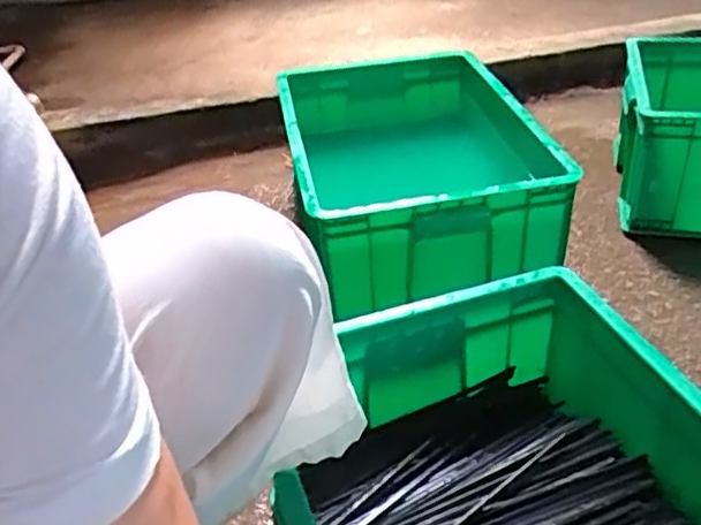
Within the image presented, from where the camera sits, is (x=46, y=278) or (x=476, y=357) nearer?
(x=46, y=278)

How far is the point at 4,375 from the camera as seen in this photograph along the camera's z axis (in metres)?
0.209

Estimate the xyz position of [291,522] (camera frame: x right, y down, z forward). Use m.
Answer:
(-0.044, 0.193, 0.539)

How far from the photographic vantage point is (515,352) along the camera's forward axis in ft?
2.648

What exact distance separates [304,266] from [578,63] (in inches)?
59.94

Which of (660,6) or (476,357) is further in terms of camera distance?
(660,6)

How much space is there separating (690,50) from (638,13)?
2.590ft

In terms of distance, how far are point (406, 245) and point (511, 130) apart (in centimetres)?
31.3

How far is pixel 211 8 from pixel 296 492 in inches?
71.67

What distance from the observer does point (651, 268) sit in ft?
3.664

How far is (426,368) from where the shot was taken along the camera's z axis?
0.761 metres

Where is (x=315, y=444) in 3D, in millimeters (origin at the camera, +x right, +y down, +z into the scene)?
(-27, 138, 549)

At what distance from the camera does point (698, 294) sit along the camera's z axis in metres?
1.036

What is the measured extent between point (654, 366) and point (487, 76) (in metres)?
0.698

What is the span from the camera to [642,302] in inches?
41.20

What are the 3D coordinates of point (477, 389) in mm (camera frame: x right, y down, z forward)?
(143, 143, 812)

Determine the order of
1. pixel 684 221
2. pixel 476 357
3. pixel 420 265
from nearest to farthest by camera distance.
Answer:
pixel 476 357 < pixel 420 265 < pixel 684 221

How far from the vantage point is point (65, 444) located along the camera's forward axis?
0.222 m

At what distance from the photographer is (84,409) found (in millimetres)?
227

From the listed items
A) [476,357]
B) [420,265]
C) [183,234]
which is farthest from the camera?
[420,265]

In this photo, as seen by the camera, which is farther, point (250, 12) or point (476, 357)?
point (250, 12)

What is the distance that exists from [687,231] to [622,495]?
65.4 cm
